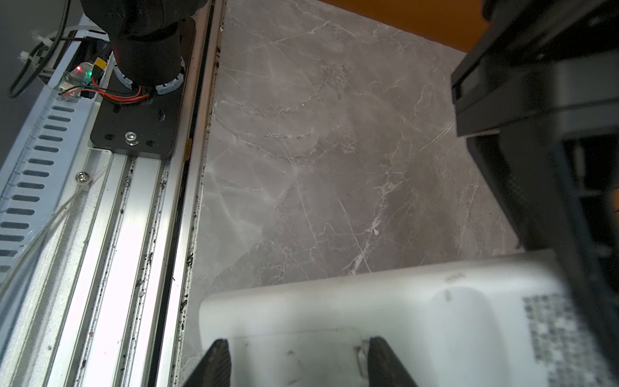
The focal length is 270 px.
Let me know whether the surface at [466, 369] is farther from the camera than 50 millimeters. Answer yes or no.
Answer: yes
depth from camera for the surface at [568, 270]
Tell me briefly.
Answer: Somewhere near 74 millimeters.
Estimate the camera's range to the surface at [23, 54]. Tell me briefly.
Answer: Roughly 262 millimeters from the viewpoint.
what depth is the surface at [65, 246] at
Tell me briefly.
Answer: Roughly 216 millimeters.
Work out how far the surface at [176, 378] is from the camera's viewpoint. Tell me briefly.
Answer: About 207 millimeters.
Report the point-to-point distance between the surface at [65, 246] and the surface at [530, 381]. Tell me briefly.
Answer: 295 millimeters or so.
Depth to the surface at [573, 339], please. Tell me briefly.
Answer: Looks like 80 millimeters.
